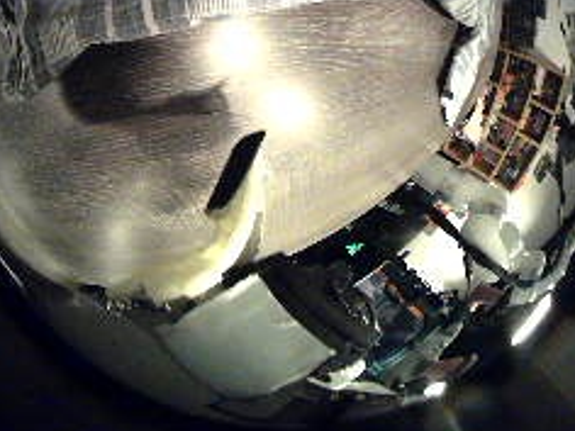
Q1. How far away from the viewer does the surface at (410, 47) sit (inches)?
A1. 3.2

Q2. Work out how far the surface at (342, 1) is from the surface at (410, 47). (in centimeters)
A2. 8.3

